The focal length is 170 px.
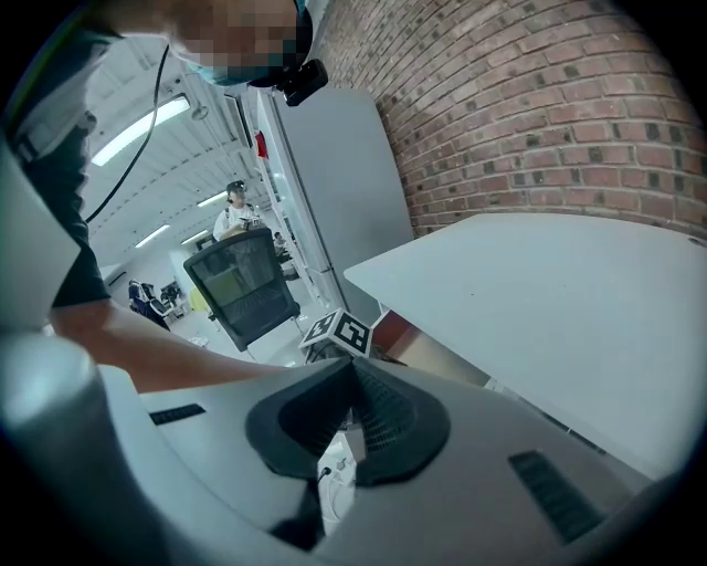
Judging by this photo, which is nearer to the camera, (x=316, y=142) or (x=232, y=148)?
(x=316, y=142)

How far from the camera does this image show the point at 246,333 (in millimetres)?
873

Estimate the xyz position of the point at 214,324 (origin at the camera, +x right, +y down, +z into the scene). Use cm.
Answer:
(-235.5, 74.9, 230.8)

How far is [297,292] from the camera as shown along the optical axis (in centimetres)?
275.6

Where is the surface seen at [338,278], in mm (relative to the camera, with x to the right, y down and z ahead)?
(-74, -9, 756)

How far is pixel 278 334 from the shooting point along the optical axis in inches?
68.24

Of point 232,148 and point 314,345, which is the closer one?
point 314,345

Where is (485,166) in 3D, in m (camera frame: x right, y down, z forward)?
(0.475, -0.413, 0.451)

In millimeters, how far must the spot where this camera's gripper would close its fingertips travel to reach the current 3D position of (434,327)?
120

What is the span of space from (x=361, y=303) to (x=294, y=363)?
0.937m

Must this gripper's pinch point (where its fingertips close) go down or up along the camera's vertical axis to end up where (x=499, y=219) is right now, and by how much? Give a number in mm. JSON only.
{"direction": "up", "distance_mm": 250}

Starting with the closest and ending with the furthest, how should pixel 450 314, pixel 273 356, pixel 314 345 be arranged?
pixel 450 314 < pixel 314 345 < pixel 273 356

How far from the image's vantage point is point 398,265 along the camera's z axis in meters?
0.362

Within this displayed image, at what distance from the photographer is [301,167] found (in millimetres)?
587

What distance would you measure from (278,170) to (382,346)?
31.88 inches

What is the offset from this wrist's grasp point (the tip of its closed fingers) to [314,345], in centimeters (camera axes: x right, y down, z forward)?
(-4.8, 3.6, 11.0)

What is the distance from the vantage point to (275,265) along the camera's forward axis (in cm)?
96.4

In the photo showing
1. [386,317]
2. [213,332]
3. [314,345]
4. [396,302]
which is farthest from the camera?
[213,332]

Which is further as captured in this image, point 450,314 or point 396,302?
point 396,302

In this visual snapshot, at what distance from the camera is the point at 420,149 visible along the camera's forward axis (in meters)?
0.654

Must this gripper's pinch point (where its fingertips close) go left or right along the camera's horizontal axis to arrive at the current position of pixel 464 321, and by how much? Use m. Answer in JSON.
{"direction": "right", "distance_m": 0.131}

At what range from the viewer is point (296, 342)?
1.540 meters

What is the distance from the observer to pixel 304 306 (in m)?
2.191

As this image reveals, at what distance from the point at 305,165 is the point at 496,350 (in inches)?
30.83

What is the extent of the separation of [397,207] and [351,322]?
74.8 centimetres

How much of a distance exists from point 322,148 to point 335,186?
0.176 meters

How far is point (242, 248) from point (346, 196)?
57.6 cm
